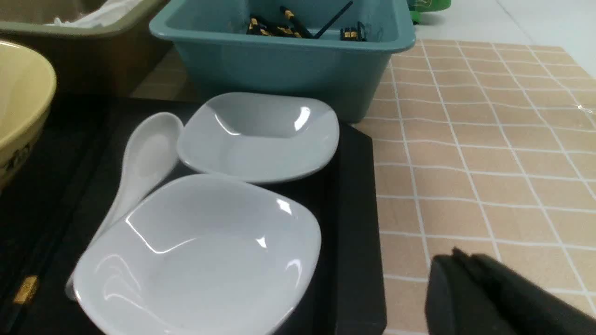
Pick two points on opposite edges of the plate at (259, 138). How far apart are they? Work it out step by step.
Actual size ≈ 12.7 cm
Opposite edges: (182, 131), (336, 145)
Size in the image = √((336 − 182)² + (145 − 131)²) = 155 px
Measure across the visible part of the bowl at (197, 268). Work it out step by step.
Actual size ≈ 13.6 cm
Opposite edges: (83, 254), (318, 254)
Size in the image = 318 − 83 = 235 px
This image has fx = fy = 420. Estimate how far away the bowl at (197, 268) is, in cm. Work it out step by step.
Depth = focal length × actual size / size in the image = 420 × 13.6 / 235 = 24.3 cm
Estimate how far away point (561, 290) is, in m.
0.27
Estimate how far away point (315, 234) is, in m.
0.27
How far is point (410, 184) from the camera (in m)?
0.35
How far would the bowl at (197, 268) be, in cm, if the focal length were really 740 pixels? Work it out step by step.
Depth = focal length × actual size / size in the image = 740 × 13.6 / 235 = 42.8 cm
